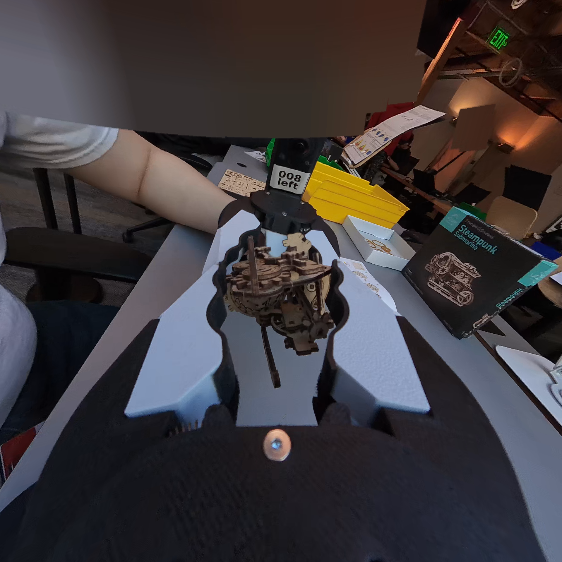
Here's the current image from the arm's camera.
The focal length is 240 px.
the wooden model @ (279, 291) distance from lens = 126 millimeters
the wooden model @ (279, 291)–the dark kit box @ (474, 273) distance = 438 millimeters
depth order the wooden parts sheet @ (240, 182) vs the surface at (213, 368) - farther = the wooden parts sheet @ (240, 182)
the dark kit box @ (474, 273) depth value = 408 millimeters
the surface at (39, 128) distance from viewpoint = 238 millimeters
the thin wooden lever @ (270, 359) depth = 148 millimeters
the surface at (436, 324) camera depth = 436 millimeters
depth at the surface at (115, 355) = 203 millimeters
